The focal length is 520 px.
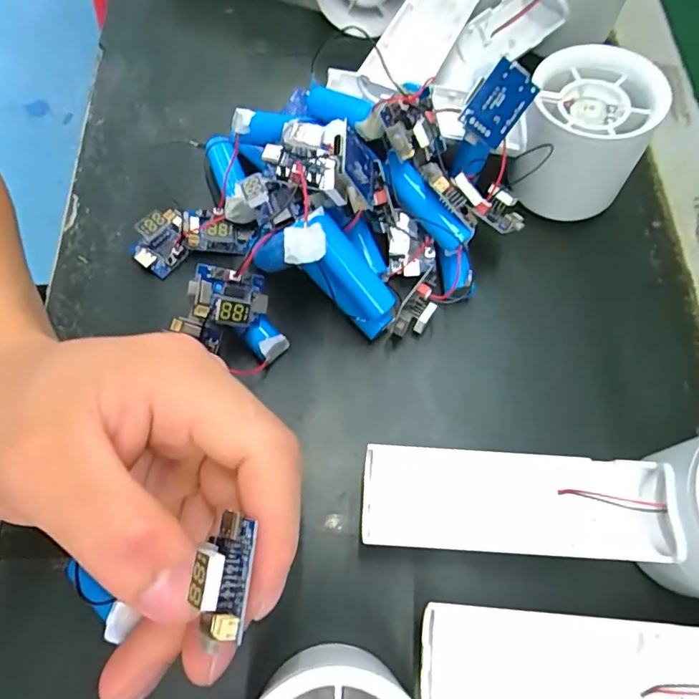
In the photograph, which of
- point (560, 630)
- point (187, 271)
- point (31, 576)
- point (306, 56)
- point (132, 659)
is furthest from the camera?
point (306, 56)

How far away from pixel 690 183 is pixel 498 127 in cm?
13.7

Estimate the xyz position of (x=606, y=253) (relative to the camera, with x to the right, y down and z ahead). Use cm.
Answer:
(13.0, -4.9, 26.5)

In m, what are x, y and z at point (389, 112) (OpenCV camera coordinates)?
(0.016, -0.092, 0.204)

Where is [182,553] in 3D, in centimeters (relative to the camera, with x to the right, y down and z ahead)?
(-4.2, 5.1, 13.1)

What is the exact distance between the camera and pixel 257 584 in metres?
0.13

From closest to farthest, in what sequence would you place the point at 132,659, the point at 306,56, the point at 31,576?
the point at 132,659 < the point at 31,576 < the point at 306,56

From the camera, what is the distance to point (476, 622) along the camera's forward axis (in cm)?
17.1

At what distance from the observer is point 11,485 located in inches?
4.96

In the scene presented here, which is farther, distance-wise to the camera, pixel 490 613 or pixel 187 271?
pixel 187 271

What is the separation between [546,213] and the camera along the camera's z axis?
0.856 ft

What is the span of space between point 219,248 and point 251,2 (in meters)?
0.18

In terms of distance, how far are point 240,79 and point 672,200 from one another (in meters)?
0.25

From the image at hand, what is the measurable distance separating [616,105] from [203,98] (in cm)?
21.3

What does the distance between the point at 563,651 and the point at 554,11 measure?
0.30m

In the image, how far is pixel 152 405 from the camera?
14.0 centimetres

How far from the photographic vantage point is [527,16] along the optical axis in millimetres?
288

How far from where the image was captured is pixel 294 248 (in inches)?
7.05

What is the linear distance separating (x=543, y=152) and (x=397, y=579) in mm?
189

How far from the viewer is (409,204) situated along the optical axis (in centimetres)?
23.0

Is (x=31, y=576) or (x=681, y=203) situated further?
(x=681, y=203)

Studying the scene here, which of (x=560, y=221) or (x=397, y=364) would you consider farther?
(x=560, y=221)

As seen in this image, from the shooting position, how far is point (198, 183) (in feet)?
0.85
